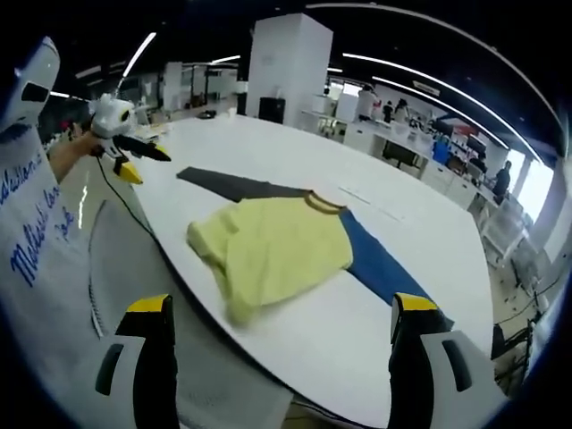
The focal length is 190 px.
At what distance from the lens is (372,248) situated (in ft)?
1.407

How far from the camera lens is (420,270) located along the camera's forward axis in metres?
0.384

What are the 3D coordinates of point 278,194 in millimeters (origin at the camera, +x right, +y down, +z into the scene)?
(-13, -65, 573)

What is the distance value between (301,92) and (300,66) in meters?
0.467

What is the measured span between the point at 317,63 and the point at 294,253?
346.7 cm

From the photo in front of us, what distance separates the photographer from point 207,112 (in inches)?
58.25

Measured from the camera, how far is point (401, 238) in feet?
1.573

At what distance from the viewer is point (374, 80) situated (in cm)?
500.9

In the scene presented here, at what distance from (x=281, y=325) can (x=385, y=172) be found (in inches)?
35.90

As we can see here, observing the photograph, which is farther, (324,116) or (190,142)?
(324,116)

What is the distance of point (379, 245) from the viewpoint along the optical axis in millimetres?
443

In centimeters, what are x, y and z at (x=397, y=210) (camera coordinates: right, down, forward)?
(41.6, -1.9, 59.8)

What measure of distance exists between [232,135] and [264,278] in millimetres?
996

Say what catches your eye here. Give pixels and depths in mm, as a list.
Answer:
- T-shirt (277, 250): 384 mm

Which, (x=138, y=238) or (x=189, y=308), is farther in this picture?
(x=138, y=238)

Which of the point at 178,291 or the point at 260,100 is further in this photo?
the point at 260,100

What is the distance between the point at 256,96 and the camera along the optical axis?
9.485 ft

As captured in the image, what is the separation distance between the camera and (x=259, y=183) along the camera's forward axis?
0.614 meters
